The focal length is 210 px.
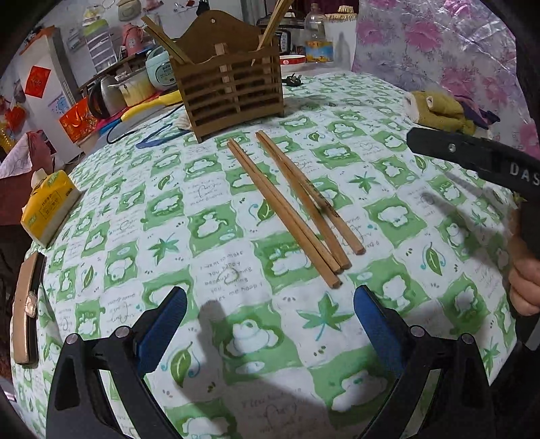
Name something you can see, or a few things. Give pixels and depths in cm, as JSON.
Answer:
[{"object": "chopsticks", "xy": [286, 209], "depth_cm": 16.3}, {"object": "wooden holder", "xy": [233, 84], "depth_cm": 22.5}, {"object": "green checked cloth", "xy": [216, 277], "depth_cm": 13.5}]

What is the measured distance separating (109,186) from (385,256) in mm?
345

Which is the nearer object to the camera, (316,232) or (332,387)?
(332,387)

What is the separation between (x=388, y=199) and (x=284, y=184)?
0.311ft

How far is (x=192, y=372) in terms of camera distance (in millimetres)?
94

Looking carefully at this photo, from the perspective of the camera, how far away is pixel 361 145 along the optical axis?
0.698ft

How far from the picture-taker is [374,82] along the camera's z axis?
1.364ft

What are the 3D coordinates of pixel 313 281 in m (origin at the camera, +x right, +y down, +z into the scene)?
(0.026, 0.032, 0.125)

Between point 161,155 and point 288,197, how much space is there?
20.7 cm

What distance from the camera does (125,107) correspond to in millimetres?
663

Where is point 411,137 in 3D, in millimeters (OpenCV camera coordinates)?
(102, -67, 115)

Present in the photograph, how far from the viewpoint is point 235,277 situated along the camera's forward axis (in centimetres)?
13.3

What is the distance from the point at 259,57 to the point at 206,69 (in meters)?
0.07

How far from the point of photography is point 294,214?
158 mm

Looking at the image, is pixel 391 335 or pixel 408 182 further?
pixel 408 182

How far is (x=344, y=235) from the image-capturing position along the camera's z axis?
0.14 metres

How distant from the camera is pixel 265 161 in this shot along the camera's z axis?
21.1 centimetres

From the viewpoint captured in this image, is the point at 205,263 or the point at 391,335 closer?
the point at 391,335
